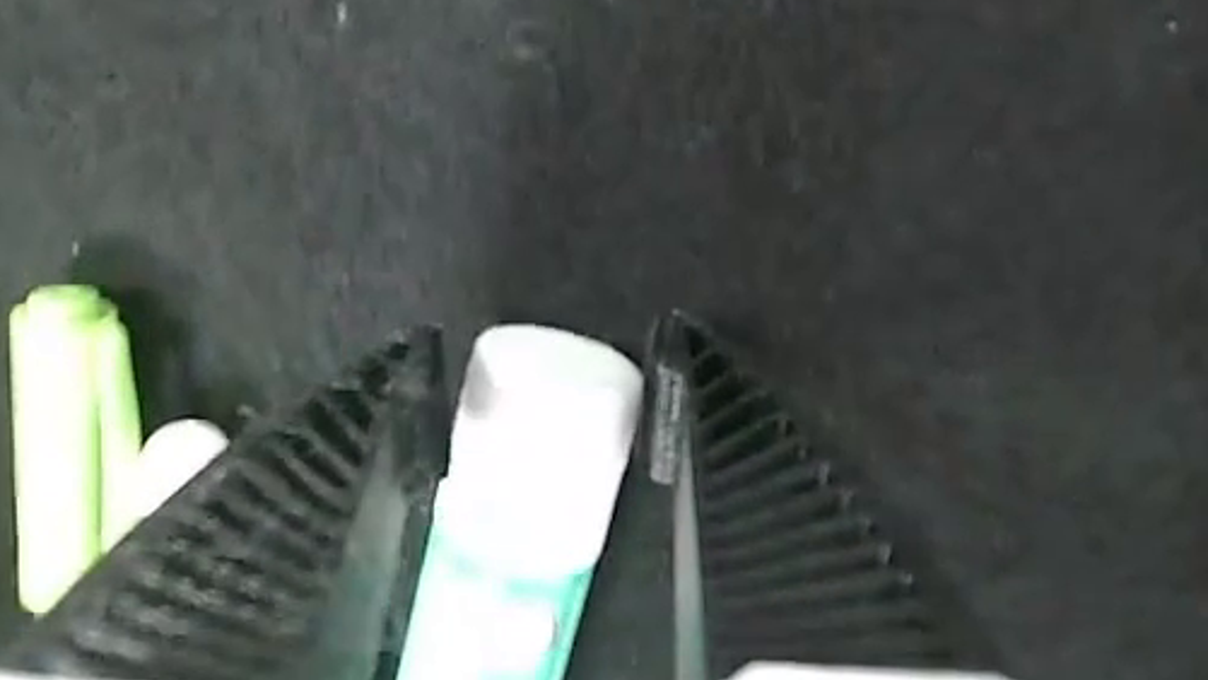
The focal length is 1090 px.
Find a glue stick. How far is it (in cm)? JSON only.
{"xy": [548, 396], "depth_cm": 11.9}
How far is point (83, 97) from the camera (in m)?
0.136
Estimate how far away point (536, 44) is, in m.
0.127
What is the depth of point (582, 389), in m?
0.119
